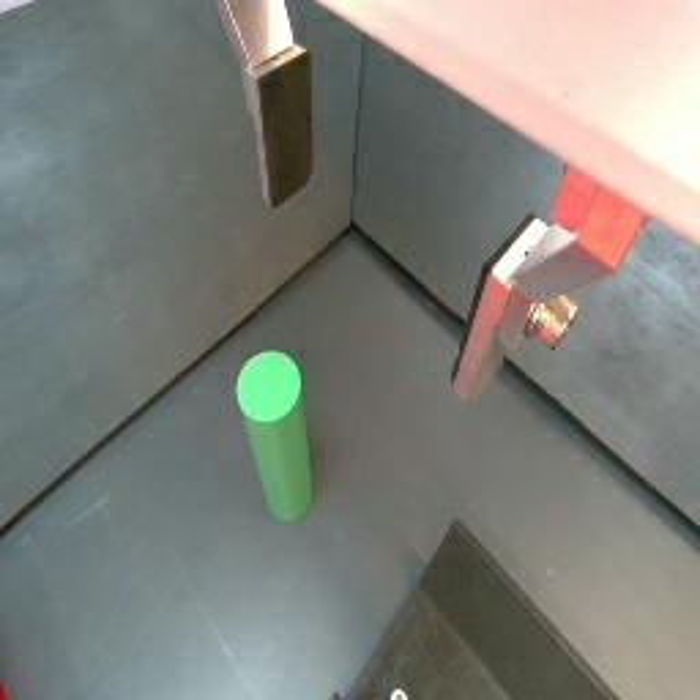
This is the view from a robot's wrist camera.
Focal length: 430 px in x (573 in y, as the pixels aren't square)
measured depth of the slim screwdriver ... No slim screwdriver visible
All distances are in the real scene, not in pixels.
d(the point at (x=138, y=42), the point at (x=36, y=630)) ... 302 mm
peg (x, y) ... (x=277, y=433)
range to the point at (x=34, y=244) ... 280 mm
